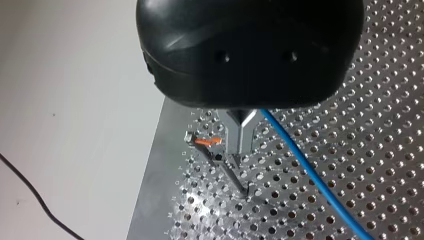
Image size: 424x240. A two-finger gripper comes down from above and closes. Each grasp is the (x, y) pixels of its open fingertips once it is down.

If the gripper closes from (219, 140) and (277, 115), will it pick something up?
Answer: No

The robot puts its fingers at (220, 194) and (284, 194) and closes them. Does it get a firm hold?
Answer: No

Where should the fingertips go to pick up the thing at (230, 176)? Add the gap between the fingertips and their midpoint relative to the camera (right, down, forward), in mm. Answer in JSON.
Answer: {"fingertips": [[205, 171], [211, 135]], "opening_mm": 32, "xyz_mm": [-5, 22, 251]}

